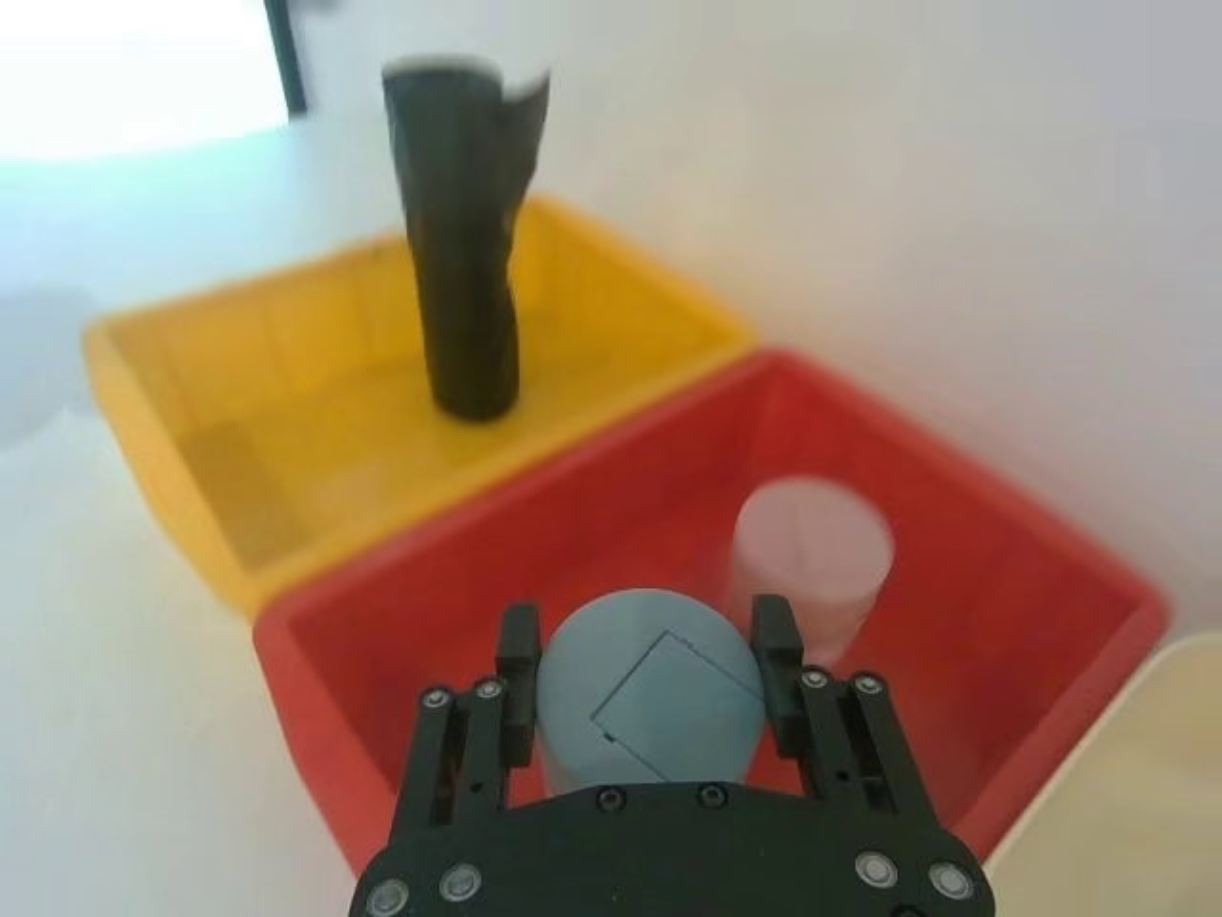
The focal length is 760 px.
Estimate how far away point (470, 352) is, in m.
0.352
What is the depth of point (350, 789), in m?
0.189
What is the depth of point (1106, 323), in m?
0.286
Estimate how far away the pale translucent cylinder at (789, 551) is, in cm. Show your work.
Actual size ~ 4.8 cm
Edges: (735, 522), (875, 599)
Apparent size = sqrt((875 - 735)**2 + (599 - 522)**2) = 160 px
Distance = focal length * actual size / apparent size = 760 * 4.8 / 160 = 22.8 cm
